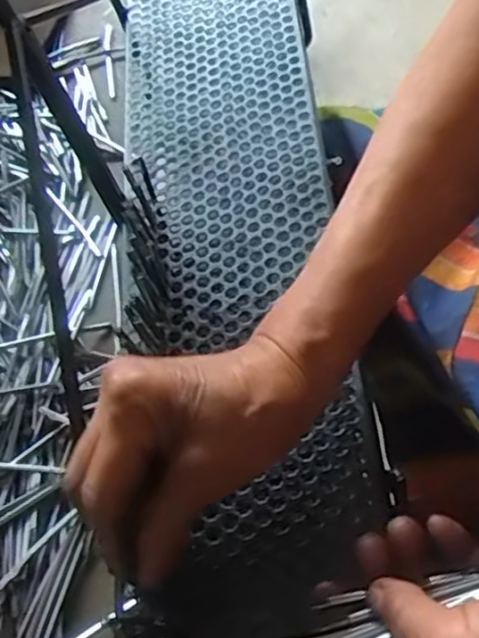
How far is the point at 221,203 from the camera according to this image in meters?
0.468

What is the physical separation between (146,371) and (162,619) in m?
0.136

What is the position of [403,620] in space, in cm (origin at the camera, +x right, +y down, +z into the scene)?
(6.3, 11.5, 26.6)

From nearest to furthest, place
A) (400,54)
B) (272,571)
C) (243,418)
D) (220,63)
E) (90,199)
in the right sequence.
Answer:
(243,418) → (272,571) → (220,63) → (90,199) → (400,54)

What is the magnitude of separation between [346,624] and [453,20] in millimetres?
276

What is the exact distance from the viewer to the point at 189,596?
13.65 inches

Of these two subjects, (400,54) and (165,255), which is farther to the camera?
(400,54)

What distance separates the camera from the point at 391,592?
0.282 m

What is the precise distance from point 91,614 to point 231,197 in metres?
0.280

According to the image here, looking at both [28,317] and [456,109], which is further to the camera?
[28,317]

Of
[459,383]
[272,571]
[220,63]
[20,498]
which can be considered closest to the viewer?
[272,571]

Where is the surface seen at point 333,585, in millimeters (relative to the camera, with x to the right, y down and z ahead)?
(42, 121, 317)

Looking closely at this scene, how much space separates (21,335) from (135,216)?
16.7 centimetres

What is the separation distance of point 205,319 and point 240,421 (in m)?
0.145

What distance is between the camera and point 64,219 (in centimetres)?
59.6

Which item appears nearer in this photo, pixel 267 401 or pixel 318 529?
pixel 267 401

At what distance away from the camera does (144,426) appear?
0.915ft

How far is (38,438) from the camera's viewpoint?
1.616 feet

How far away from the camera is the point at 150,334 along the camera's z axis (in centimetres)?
42.2

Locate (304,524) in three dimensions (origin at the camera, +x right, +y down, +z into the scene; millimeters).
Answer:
(33, 103, 352)

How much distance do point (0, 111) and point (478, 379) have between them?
0.496 metres

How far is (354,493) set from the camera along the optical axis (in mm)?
353

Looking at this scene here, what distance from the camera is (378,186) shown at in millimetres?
317
